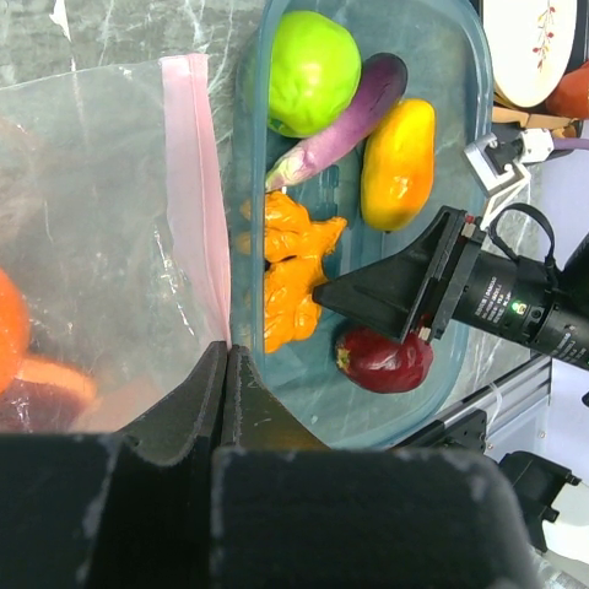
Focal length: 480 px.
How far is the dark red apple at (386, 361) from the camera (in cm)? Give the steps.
True size: about 8.6 cm
Edge pixels: (336, 355), (430, 367)
Size in the image = sqrt((430 - 336)^2 + (367 - 355)^2) = 95 px
Depth = focal length * true size / size in the image = 480 * 8.6 / 95 = 43.5 cm
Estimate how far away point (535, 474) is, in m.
0.500
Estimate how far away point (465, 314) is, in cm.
34.2
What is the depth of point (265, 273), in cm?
39.0
